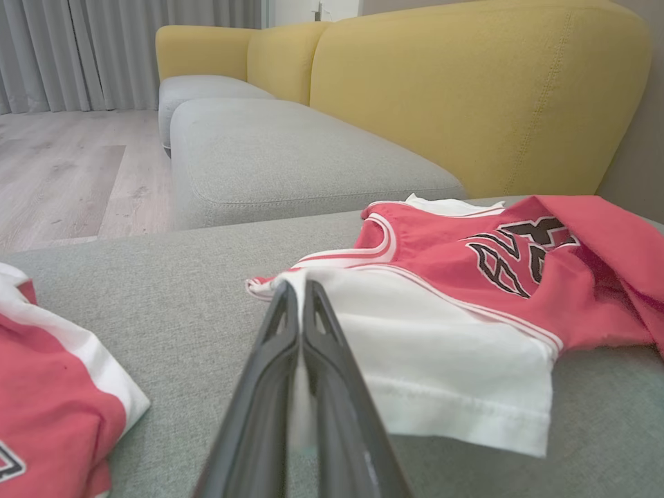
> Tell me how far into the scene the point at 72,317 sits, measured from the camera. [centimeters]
20.6 centimeters
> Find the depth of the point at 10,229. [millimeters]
994 millimeters
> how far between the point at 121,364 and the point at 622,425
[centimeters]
27.8 centimeters
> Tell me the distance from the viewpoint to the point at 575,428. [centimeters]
18.0 centimeters
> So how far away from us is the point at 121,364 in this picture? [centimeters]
17.7 centimeters
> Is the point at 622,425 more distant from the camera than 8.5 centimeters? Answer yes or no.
yes
